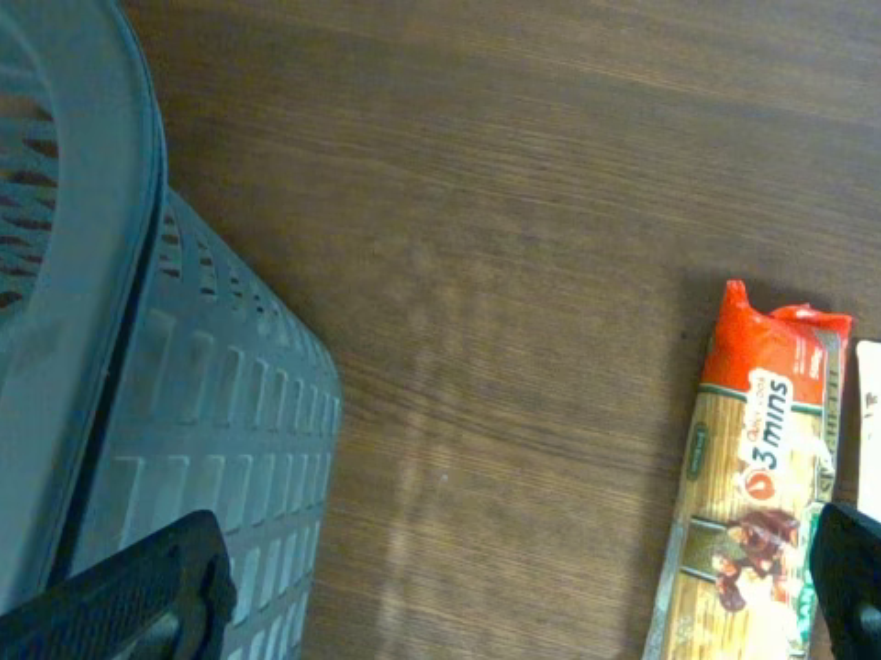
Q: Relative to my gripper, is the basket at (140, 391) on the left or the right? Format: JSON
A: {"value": "left"}
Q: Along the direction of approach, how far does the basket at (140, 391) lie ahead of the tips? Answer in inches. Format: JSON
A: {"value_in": 2.2}
